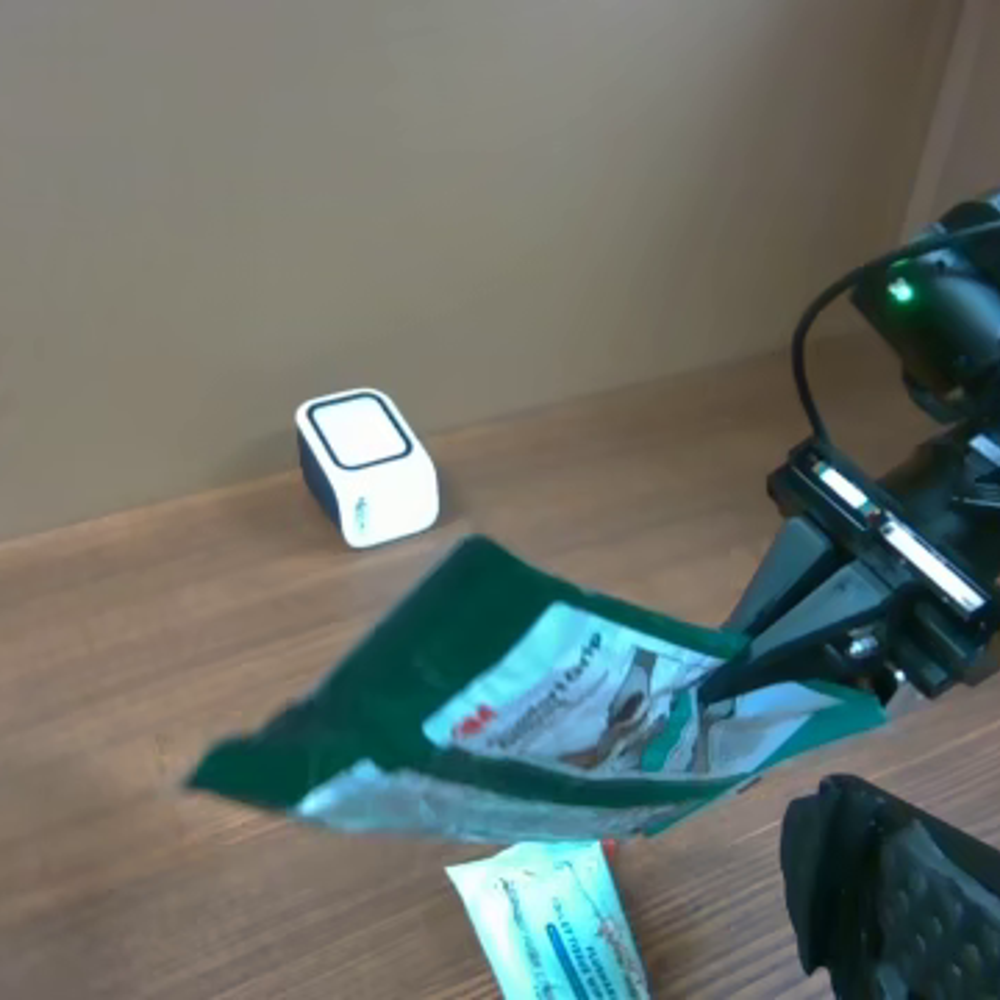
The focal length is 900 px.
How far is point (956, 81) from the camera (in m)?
0.95
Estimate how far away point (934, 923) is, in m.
0.07
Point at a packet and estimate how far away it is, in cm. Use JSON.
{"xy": [537, 893], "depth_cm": 44.9}
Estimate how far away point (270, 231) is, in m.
0.74
